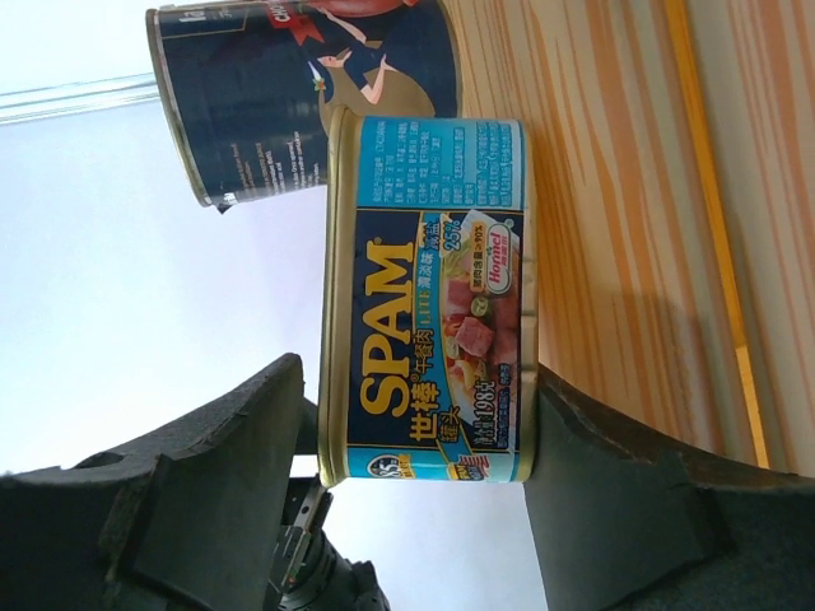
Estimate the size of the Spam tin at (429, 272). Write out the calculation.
True size ≈ 8.8 cm
Opposite edges: (426, 478), (432, 119)
Size in pixels = √((432 - 426)² + (478 - 119)²) = 359 px
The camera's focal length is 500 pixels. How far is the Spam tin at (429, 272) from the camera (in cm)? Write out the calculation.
Distance from the camera = focal length · true size / size in pixels = 500 · 8.8 / 359 = 12.3 cm
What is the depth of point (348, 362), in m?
0.117
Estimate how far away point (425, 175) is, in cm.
12.2
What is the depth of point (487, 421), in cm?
11.5
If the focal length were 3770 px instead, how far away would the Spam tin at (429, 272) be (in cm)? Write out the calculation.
Distance from the camera = focal length · true size / size in pixels = 3770 · 8.8 / 359 = 92.4 cm
